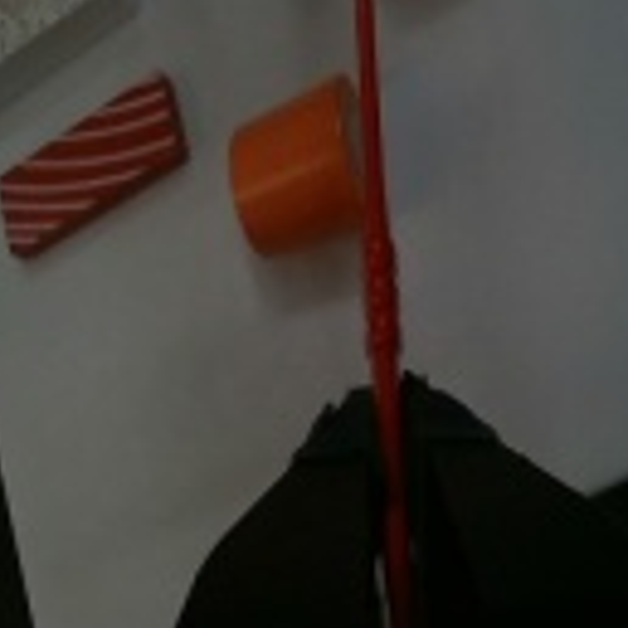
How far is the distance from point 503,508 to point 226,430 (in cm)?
18.3

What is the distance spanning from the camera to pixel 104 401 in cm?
28.3

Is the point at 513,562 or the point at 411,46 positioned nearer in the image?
the point at 513,562

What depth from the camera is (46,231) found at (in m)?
0.29

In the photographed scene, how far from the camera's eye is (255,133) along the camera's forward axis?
0.792ft

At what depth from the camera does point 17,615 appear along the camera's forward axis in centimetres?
28.7

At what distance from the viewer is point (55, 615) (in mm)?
280

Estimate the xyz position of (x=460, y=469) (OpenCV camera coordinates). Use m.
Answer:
(0.020, 0.016, 0.101)

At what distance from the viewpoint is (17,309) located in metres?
0.30

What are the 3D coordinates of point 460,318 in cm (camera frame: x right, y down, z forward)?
(4.7, 0.1, 24.4)

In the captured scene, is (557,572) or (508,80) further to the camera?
(508,80)

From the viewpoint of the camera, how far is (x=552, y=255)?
0.24 metres

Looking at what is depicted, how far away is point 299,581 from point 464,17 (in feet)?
0.67

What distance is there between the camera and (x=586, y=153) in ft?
0.78

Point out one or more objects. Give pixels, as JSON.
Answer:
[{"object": "knife", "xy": [367, 99]}]

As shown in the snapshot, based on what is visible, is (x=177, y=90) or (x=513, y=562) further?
(x=177, y=90)

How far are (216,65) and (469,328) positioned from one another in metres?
0.12

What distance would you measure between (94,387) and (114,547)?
0.04 m
